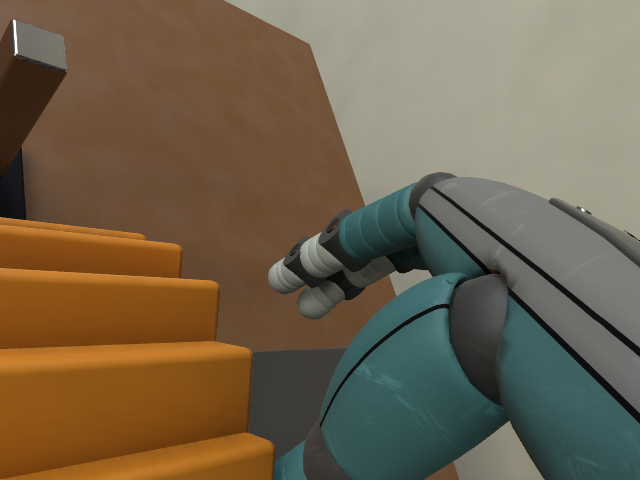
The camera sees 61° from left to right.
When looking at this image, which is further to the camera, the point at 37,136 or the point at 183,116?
the point at 183,116

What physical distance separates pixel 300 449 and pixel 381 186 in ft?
4.60

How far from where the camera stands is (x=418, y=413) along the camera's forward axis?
7.9 cm

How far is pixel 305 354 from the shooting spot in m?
0.18

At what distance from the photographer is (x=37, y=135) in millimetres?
370

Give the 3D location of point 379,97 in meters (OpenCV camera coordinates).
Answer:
(0.167, -0.399, 1.519)

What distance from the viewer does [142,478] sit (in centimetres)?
8.2

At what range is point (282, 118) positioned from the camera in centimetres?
59.1

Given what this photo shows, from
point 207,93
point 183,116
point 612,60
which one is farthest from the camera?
point 612,60

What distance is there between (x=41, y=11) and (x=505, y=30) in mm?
1116

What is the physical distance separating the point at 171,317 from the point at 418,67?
1.44 meters

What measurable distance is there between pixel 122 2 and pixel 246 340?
33.0 centimetres

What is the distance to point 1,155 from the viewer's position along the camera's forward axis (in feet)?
0.97

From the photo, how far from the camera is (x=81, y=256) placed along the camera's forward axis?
112 millimetres

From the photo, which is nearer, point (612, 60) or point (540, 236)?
point (540, 236)

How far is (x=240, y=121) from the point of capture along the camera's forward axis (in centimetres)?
53.6

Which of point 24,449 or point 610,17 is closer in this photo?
point 24,449

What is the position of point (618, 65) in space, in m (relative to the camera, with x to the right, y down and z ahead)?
(0.601, -0.351, 1.092)

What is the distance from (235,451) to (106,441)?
22 mm

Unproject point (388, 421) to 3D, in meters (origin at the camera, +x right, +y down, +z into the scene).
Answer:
(0.010, 0.027, 0.082)

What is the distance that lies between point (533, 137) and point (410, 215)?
3.889 feet

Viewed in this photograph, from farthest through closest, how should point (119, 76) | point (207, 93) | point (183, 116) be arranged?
point (207, 93)
point (183, 116)
point (119, 76)

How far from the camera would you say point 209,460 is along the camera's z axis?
91 millimetres
